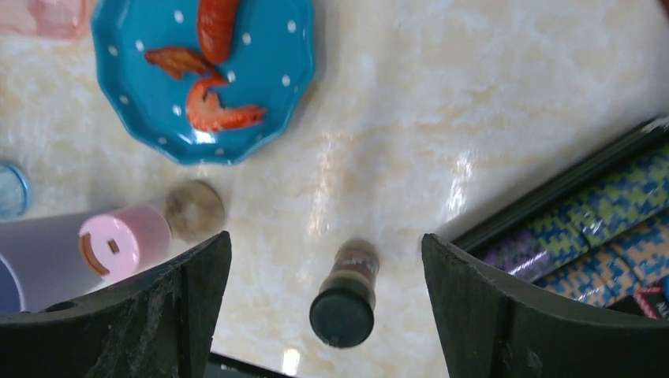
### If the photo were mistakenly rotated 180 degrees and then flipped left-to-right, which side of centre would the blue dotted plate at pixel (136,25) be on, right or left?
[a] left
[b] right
[a] left

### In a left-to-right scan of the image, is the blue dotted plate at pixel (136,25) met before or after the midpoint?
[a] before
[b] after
[a] before

